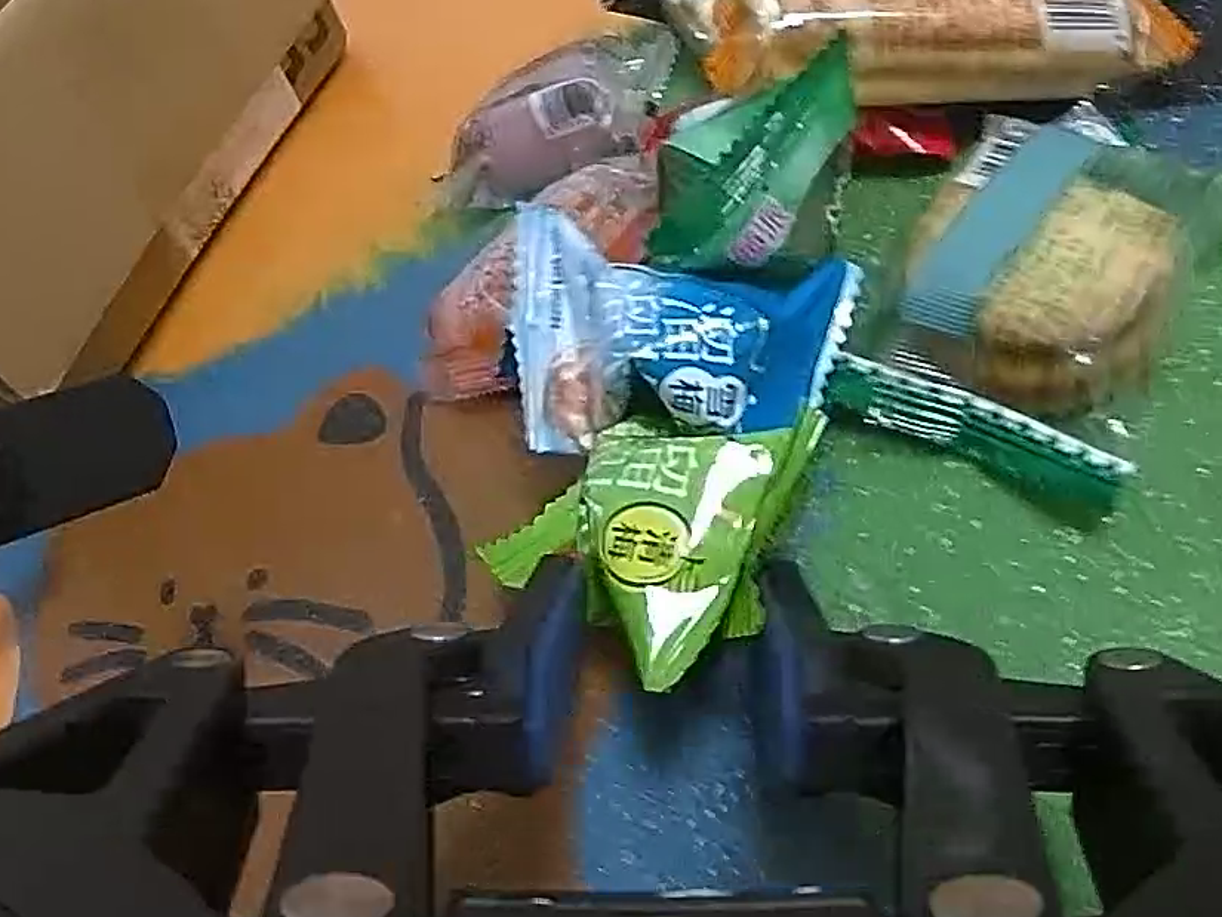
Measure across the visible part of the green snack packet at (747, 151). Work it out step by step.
True size ≈ 3.2 cm
Edge pixels: (663, 141), (844, 164)
Size in pixels = √((844 − 663)² + (164 − 141)²) = 182 px
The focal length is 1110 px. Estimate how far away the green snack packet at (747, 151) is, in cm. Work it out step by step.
Depth = focal length × true size ÷ size in pixels = 1110 × 3.2 ÷ 182 = 19.5 cm
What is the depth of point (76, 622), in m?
0.224
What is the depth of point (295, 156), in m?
0.343
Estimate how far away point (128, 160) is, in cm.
27.7
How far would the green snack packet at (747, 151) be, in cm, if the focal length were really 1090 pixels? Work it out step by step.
Depth = focal length × true size ÷ size in pixels = 1090 × 3.2 ÷ 182 = 19.2 cm
